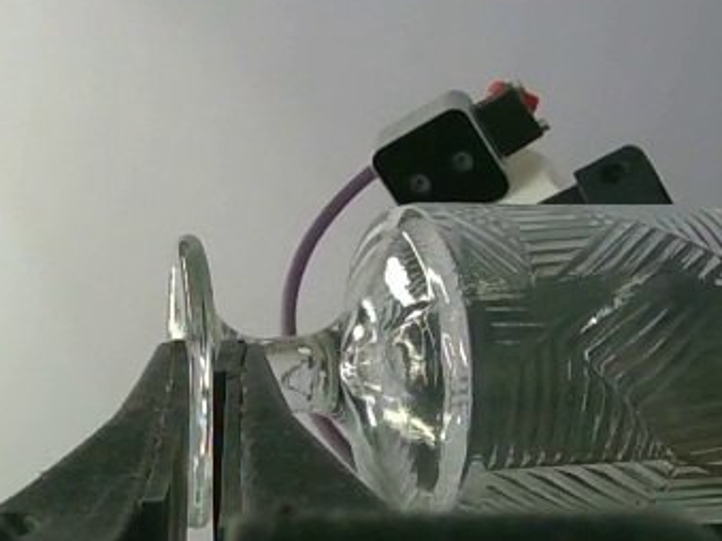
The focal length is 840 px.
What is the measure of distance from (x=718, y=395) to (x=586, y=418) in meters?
0.024

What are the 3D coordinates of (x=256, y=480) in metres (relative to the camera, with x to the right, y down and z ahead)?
(-0.011, 0.021, 0.084)

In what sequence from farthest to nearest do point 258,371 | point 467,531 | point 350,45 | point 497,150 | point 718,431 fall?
point 350,45 > point 497,150 > point 718,431 > point 258,371 > point 467,531

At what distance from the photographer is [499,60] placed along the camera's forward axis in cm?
70.4

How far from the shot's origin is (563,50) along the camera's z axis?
2.294ft

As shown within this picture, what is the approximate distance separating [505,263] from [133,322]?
69.1cm

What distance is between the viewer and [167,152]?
0.745 meters

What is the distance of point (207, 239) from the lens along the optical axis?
2.518ft

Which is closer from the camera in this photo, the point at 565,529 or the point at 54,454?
the point at 565,529

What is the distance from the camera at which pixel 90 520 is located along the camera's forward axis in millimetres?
70

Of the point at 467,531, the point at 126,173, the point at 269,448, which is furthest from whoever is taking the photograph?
the point at 126,173

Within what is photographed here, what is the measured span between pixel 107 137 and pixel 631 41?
0.455 meters

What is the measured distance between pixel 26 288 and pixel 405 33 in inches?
17.22

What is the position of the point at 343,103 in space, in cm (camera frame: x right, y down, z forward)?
(-1.6, -14.4, 72.2)

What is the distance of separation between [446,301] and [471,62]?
0.587 metres

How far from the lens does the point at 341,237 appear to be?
2.481ft

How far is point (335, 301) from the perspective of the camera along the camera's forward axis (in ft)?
2.543

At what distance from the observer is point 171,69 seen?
2.369ft

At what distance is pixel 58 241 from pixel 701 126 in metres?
0.577

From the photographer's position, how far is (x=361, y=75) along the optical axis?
714 mm

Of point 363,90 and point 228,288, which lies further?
point 228,288

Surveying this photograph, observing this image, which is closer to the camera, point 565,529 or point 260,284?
point 565,529

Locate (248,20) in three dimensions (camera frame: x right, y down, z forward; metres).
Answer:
(-0.097, -0.215, 0.707)
